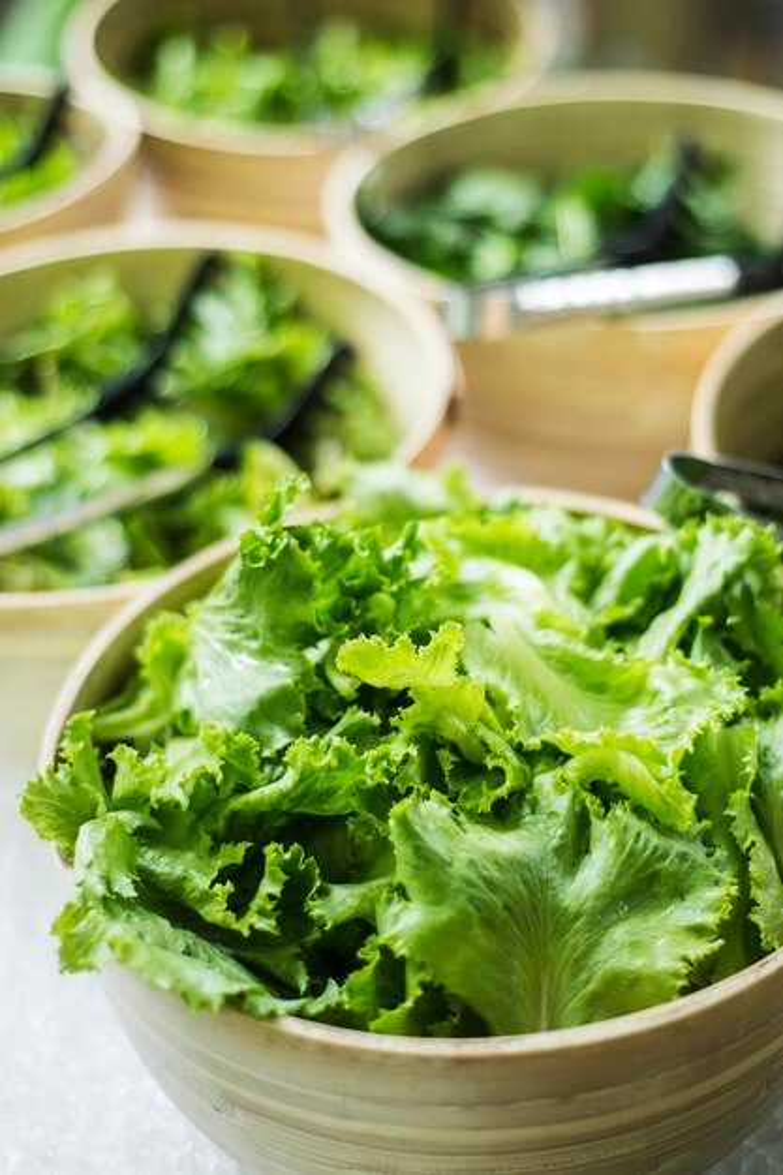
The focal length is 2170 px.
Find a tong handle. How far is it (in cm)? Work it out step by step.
Pixel: (590, 293)
Edge pixels: (444, 316), (740, 274)
Apparent size = √((740 - 444)² + (316 - 274)²) = 299 px
Actual size ≈ 17.1 cm
Depth = focal length × actual size / apparent size = 2170 × 17.1 / 299 = 124.1 cm
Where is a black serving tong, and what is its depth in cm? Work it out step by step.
Pixel: (658, 213)
Edge pixels: (628, 263), (697, 143)
Apparent size = √((697 - 628)² + (263 - 143)²) = 138 px
Actual size ≈ 9.0 cm
Depth = focal length × actual size / apparent size = 2170 × 9.0 / 138 = 141.5 cm
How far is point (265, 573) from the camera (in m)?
0.972
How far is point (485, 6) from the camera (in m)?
1.685
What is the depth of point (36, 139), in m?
1.499
